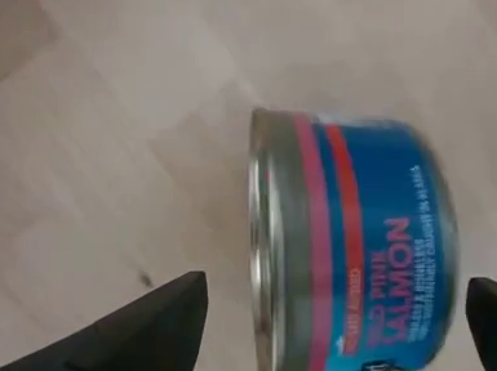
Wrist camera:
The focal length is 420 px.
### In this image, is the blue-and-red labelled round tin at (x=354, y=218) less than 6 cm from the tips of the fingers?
yes

